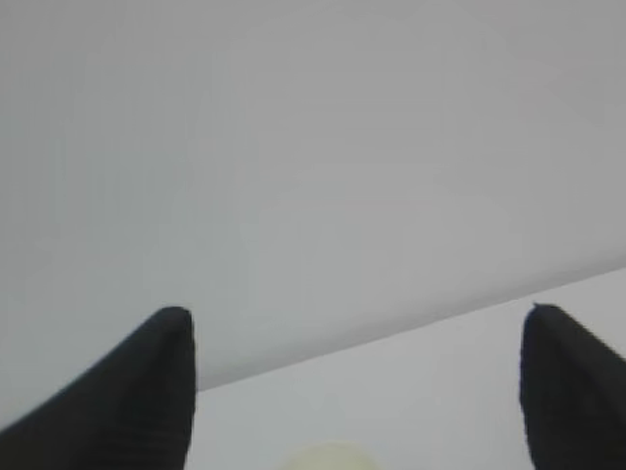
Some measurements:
[request] Point [219, 115] — depth, in centimeters?
[reply] 49.8 centimetres
[request] Please report the distance between the lens and point [437, 335]. Answer in centimeters.
[reply] 62.9 centimetres
[request] Check whether the distance from the camera to point [553, 15] exceeds 20 centimetres. True or false?
[reply] true
